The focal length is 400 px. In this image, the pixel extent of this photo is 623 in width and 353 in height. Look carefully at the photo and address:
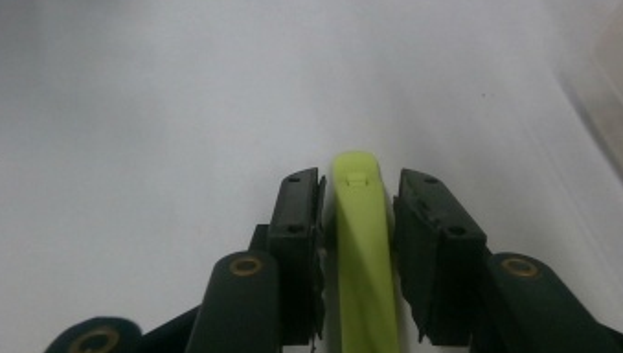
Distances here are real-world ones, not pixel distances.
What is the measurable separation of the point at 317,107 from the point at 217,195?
0.135 feet

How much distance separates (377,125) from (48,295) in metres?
0.105

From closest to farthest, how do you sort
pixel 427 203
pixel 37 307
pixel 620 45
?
pixel 427 203, pixel 37 307, pixel 620 45

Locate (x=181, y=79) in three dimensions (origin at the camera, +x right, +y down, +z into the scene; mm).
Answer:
(-43, -32, 133)

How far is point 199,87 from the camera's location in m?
0.132

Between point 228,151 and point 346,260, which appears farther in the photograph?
point 228,151

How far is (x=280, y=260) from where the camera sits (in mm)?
73

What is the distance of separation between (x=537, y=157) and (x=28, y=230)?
151mm

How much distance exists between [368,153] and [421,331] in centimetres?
5.1

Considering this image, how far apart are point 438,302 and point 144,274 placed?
79 millimetres

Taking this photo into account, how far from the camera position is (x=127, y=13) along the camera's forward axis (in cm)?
14.5

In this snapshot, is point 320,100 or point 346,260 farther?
point 320,100

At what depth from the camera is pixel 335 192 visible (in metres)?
0.096

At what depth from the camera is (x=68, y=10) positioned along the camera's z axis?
0.148m

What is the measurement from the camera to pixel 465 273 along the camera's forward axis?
0.227 feet

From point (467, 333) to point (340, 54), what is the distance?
95 millimetres

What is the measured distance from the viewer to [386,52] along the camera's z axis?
0.438 feet

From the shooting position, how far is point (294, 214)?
0.256ft

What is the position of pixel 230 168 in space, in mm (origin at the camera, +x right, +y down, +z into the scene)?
(-24, -2, 120)

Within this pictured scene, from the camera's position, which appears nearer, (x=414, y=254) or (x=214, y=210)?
(x=414, y=254)

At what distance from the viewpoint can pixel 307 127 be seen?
124mm

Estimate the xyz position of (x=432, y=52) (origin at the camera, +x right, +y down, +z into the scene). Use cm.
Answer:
(4.0, -4.1, 13.3)

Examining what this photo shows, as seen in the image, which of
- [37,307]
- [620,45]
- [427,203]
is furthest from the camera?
[620,45]
